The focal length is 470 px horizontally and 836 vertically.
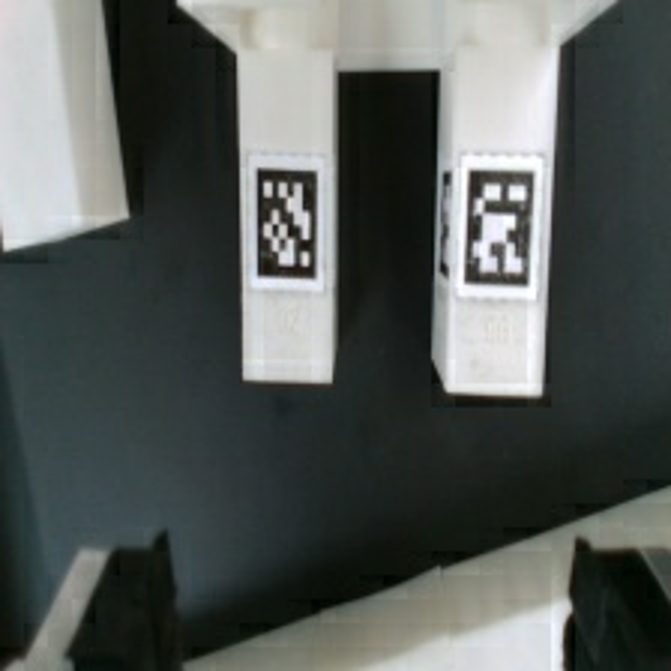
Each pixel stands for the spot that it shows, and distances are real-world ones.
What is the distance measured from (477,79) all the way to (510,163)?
18 millimetres

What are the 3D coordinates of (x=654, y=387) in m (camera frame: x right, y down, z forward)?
(0.118, 0.012, 0.178)

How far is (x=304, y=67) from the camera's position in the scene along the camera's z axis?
5.88 inches

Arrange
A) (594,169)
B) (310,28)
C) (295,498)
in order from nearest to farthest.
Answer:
1. (310,28)
2. (594,169)
3. (295,498)

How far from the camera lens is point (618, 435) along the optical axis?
0.18m

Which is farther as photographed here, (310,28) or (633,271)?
(633,271)

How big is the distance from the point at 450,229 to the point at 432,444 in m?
0.06

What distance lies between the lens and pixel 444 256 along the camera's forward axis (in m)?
0.16

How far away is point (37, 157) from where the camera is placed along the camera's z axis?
0.16m

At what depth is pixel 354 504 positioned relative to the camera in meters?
0.19

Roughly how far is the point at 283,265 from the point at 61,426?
118mm

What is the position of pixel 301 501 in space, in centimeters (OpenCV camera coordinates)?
(-1.6, 4.0, 19.7)

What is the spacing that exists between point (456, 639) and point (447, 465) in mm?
38

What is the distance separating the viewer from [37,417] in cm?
20.6

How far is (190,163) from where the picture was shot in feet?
0.62

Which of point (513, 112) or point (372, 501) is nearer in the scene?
point (513, 112)

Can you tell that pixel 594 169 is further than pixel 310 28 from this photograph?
Yes

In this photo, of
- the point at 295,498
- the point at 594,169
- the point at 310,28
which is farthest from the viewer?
the point at 295,498

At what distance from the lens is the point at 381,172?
0.18 m

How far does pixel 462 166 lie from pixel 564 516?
93 millimetres

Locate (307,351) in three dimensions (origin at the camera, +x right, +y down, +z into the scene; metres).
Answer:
(-0.011, 0.004, 0.158)

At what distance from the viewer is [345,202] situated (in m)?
0.18

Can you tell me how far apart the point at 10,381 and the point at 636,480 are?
258 millimetres
